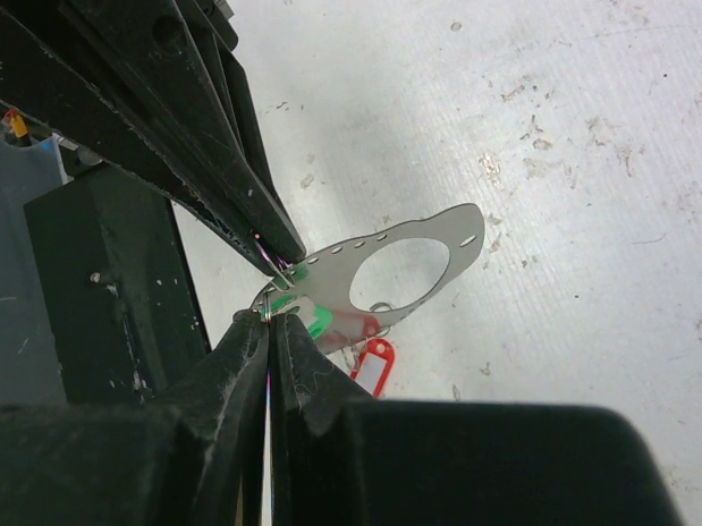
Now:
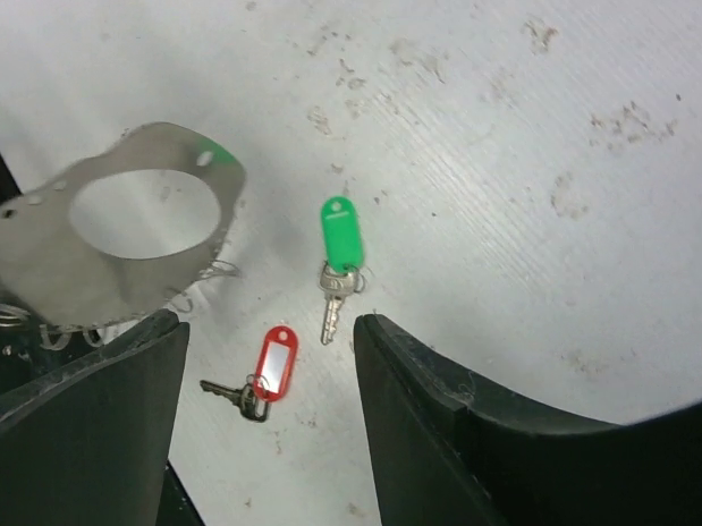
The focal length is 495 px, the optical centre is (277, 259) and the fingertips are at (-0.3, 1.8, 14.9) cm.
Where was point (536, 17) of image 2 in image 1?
out of view
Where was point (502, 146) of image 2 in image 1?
[667, 256]
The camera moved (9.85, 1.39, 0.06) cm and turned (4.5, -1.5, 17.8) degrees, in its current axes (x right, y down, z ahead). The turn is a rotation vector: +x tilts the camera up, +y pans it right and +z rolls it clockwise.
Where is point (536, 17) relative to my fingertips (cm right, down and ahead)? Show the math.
Same point in image 1: out of view, so can't triangulate
Depth ~ 27.6 cm
Right of the camera ~ 14.7 cm
Down from the camera ~ -13.7 cm
From the fingertips = (right, down, depth) - fingertips = (14.7, -13.7, 27.6) - (-0.3, 1.8, 14.9) = (15.0, -15.5, 12.7) cm
Between the fingers? no
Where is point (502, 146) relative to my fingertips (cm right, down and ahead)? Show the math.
Same point in image 1: (667, 256)
Lens distortion: small
With the camera's turn undone = (667, 256) rotated by (-4.5, 1.5, -17.8) degrees = (671, 172)
Parallax in x = 671 - 502 = 169 px
Pixels from centre = 671 - 277 = 394 px
Depth = (focal length * move right - pixels from centre * move ahead) / parallax = (495 * 9.85 - 394 * 0.06) / 169 = (4875.75 - 23.64) / 169 = 4852.11 / 169 = 28.7 cm
Right of the camera = (x - centre x) * depth / focal length = (502 - 277) * 28.7 / 495 = 13.0 cm
Down from the camera = (y - centre y) * depth / focal length = (146 - 259) * 28.7 / 495 = -6.6 cm
From the fingertips = (right, down, depth) - fingertips = (13.0, -6.6, 28.7) - (-0.3, 1.8, 14.9) = (13.3, -8.4, 13.8) cm
Between the fingers? no
